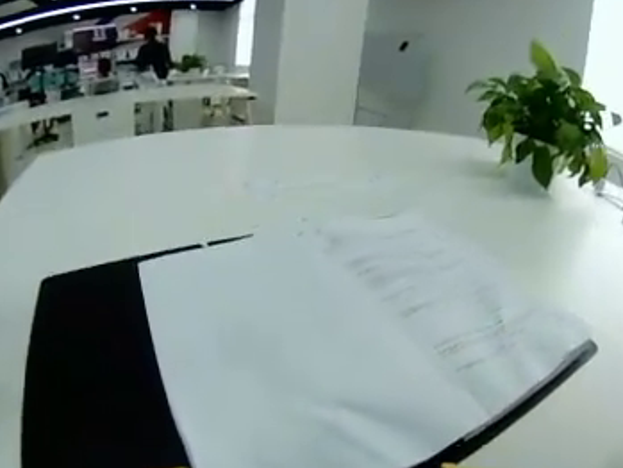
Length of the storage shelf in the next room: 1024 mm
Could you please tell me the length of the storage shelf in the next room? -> 1024 mm
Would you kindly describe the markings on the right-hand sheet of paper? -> Faint, blurry grey lines
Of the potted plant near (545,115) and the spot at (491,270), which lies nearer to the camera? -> The spot at (491,270)
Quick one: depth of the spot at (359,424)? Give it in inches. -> 8.1 in
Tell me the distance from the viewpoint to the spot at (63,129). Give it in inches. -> 179.1 in
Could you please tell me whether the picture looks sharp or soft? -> Soft and somewhat blurry
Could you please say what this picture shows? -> A white table in an office holds papers on a black folder-like item and a leafy green plant, with desks and people in the background.
